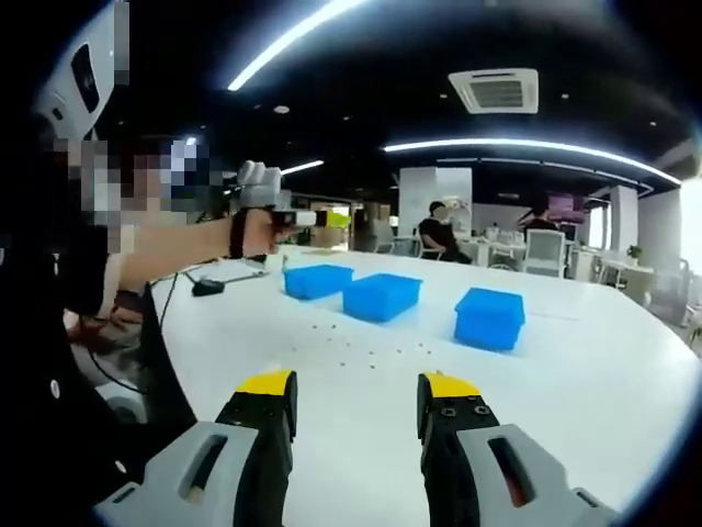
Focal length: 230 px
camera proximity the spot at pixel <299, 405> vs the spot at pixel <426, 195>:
the spot at pixel <299, 405>
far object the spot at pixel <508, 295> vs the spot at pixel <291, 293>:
the spot at pixel <291, 293>
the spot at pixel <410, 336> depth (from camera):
36.9 cm
